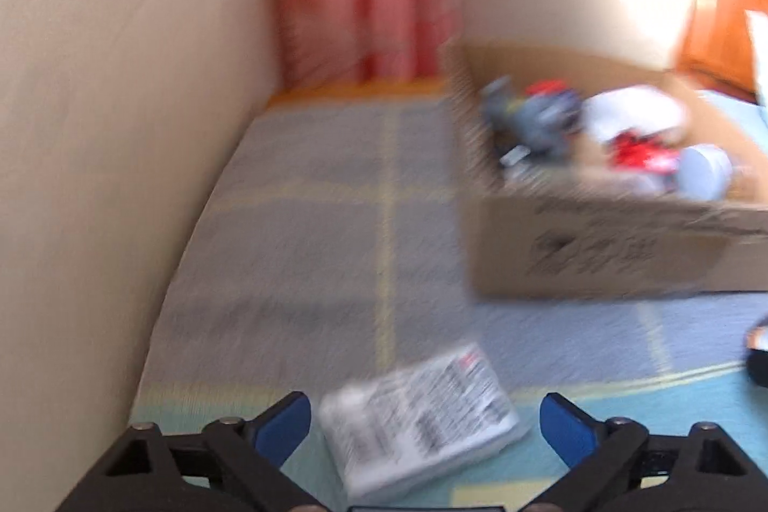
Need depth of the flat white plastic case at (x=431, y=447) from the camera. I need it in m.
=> 0.167 m
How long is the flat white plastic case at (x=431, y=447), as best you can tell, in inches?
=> 3.4 in
